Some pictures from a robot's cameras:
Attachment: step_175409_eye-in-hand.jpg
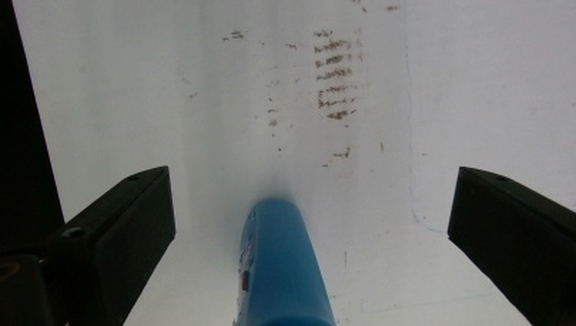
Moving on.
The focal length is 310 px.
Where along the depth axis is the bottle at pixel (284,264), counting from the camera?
It's 0.162 m away.

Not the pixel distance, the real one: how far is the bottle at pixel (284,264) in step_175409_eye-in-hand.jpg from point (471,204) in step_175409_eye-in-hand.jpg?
Roughly 0.098 m in a straight line.

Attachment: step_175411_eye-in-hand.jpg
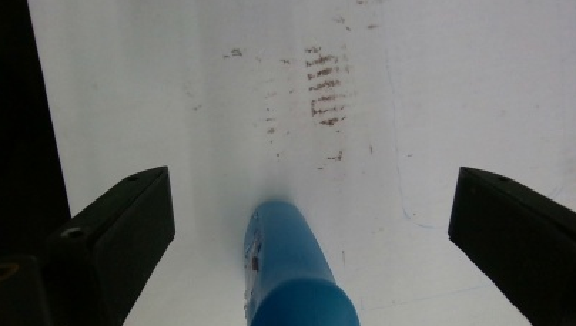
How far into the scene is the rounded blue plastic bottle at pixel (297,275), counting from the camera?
Roughly 0.139 m from the viewpoint.

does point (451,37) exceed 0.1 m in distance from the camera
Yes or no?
Yes

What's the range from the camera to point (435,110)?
Roughly 0.296 m.

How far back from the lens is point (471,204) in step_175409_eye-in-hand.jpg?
The depth is 0.092 m.

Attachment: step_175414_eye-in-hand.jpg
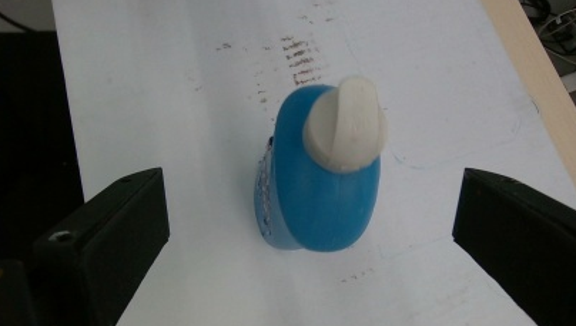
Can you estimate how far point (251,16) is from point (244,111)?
roughly 0.116 m

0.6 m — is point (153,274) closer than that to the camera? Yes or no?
Yes

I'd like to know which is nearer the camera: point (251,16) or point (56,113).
Point (251,16), by the look of it.

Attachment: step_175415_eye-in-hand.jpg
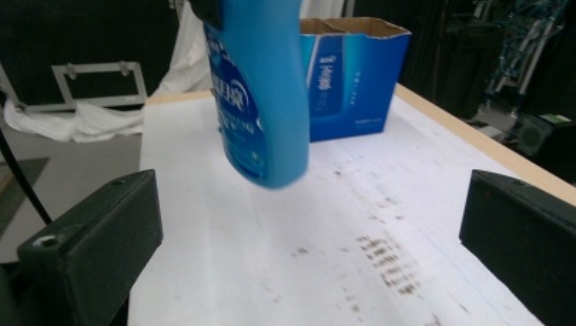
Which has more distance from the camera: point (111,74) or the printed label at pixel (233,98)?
That's point (111,74).

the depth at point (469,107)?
About 2.075 m.

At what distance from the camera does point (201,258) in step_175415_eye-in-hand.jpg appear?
I'd estimate 0.303 m.

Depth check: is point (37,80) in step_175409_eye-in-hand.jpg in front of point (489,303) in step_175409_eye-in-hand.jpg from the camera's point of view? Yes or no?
Yes

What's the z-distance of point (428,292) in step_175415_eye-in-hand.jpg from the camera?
Its depth is about 0.283 m.

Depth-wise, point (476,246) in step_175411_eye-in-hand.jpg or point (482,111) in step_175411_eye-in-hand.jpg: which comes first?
Point (476,246) in step_175411_eye-in-hand.jpg is closer to the camera.

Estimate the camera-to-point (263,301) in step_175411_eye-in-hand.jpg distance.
0.132 m.

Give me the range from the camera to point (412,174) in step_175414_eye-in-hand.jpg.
Around 0.331 m.

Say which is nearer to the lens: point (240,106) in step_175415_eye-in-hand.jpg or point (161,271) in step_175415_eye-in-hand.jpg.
Point (240,106) in step_175415_eye-in-hand.jpg is in front.

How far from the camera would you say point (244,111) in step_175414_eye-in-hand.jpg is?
Roughly 0.318 m.

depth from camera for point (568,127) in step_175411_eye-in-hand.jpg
Estimated at 0.314 m.

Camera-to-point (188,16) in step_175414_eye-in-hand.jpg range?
Close to 0.334 m.

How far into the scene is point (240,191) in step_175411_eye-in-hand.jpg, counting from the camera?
The camera is 0.283 m from point (240,191) in step_175411_eye-in-hand.jpg.

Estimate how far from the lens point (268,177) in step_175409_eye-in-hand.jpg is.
I'd say 0.265 m.

